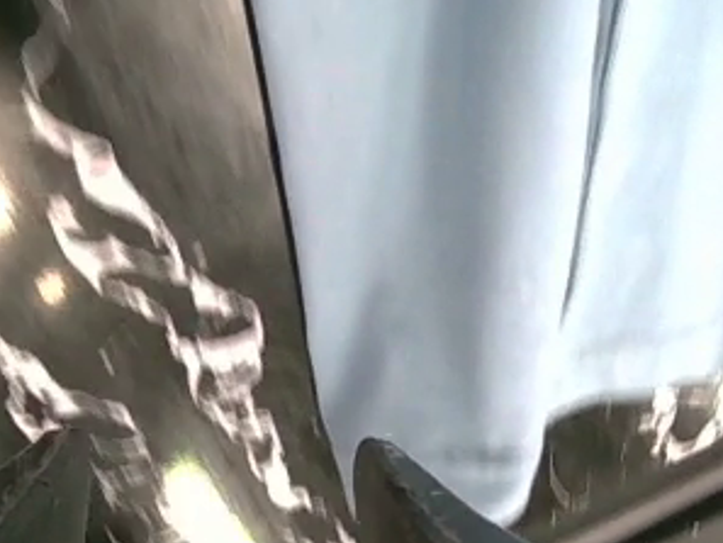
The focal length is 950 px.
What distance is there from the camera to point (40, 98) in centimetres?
21.9

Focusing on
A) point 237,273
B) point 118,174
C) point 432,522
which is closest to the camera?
point 432,522

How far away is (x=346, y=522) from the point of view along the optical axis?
0.319 metres

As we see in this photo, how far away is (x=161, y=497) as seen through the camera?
288 millimetres

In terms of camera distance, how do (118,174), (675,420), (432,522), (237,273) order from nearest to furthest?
1. (432,522)
2. (118,174)
3. (237,273)
4. (675,420)

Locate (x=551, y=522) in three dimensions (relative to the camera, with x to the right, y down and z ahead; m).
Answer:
(0.068, 0.092, 0.353)

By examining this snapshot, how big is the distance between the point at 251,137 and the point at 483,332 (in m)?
0.092

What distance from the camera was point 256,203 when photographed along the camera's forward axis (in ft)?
0.825

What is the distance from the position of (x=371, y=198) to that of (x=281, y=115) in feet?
0.113

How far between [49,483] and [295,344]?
16.7 centimetres

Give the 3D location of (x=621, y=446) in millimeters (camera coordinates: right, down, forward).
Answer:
(90, 62, 344)

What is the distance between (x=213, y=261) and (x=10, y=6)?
84mm

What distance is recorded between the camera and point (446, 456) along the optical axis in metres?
0.298

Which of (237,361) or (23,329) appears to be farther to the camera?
(237,361)

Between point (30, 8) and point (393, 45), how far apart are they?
88 mm

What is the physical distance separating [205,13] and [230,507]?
156 millimetres

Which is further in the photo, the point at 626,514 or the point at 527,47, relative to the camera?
the point at 626,514

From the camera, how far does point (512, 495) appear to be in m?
0.314

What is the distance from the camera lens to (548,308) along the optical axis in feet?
0.944

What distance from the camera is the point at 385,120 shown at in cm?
25.1

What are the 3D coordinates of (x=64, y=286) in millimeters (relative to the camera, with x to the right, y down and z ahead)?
(-78, 4, 243)

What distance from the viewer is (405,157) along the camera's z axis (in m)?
0.256

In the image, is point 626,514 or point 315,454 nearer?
point 315,454
